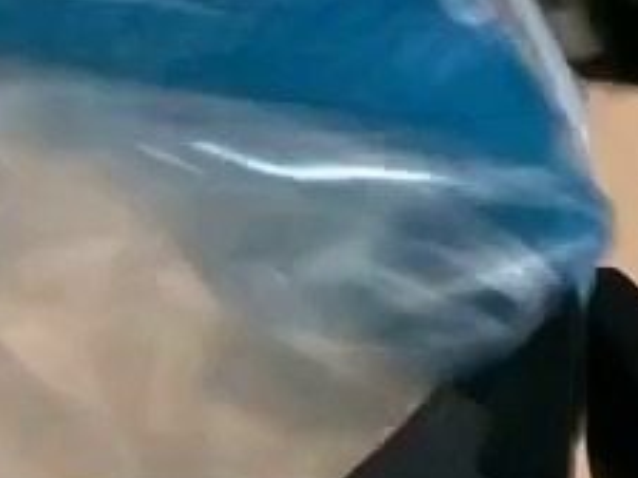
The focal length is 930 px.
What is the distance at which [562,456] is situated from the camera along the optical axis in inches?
2.54

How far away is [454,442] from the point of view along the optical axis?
0.066 m

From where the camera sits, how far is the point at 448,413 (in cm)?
7.0

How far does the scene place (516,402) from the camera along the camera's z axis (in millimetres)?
71

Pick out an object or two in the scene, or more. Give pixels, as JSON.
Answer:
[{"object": "clear bag", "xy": [545, 271]}]
